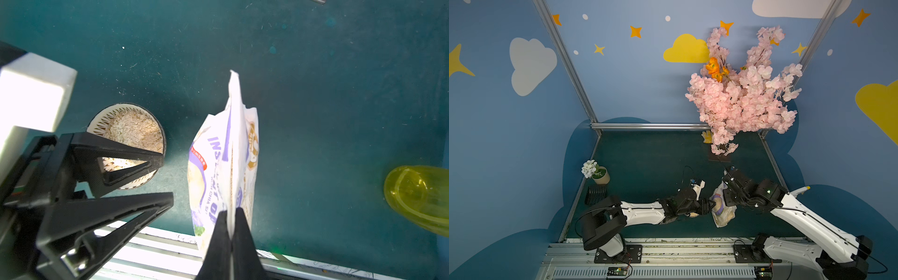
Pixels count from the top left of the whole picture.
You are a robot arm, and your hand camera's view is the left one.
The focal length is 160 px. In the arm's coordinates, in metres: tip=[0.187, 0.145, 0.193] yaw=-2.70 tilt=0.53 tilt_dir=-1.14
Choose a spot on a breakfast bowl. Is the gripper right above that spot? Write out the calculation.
Breakfast bowl: pixel (96, 127)
Spot straight below the gripper: (224, 171)
Gap right in the image ≈ -0.188 m
Gap up in the image ≈ 0.067 m
Image right, in the arm's axes = (cos(yaw), sin(yaw)) = (cos(-2.70), sin(-2.70)) = (-0.904, -0.427)
Image up, in the arm's axes = (-sin(yaw), cos(yaw)) = (0.427, -0.904)
Move = gap right · image right + gap up · image up = -0.188 · (-0.904, -0.427) + 0.067 · (0.427, -0.904) = (0.199, 0.020) m
Target = tip + move = (0.187, 0.145) + (0.199, 0.020) = (0.386, 0.165) m
Length of the move = √(0.199² + 0.020²) = 0.200 m
Lined up (within 0.02 m)? 0.200 ≥ 0.02, so no
